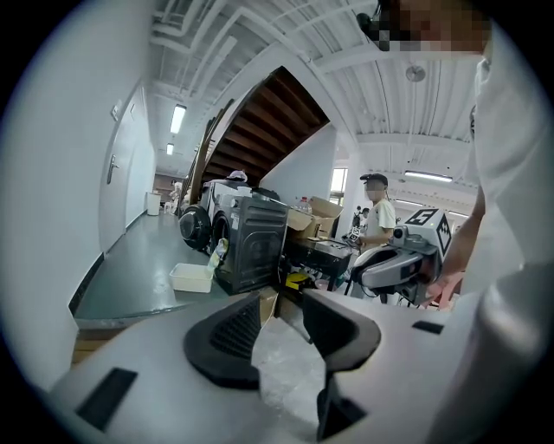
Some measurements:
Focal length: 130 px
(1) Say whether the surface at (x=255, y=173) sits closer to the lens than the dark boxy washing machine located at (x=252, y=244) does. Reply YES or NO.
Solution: NO.
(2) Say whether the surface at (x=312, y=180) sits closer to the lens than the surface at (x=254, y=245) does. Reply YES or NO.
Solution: NO.
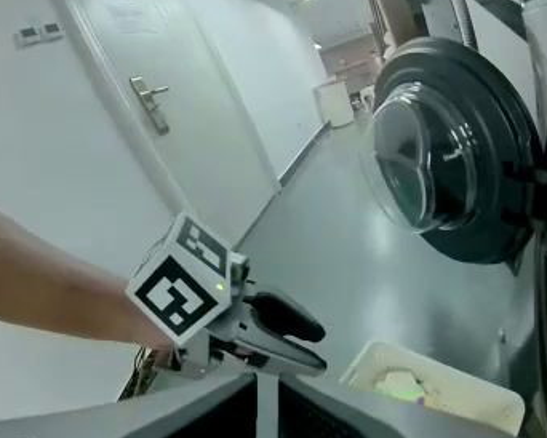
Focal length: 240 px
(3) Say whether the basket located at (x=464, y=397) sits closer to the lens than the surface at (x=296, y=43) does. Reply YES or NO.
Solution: YES.
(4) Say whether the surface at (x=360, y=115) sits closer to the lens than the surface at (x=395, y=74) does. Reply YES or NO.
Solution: NO.
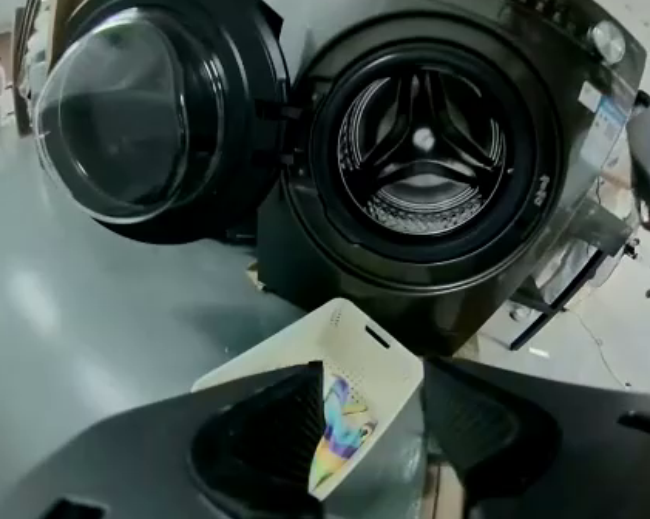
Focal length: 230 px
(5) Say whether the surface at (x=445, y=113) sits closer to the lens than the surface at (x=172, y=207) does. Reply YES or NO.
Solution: YES.
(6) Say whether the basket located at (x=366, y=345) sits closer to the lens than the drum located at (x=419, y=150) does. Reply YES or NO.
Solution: NO.
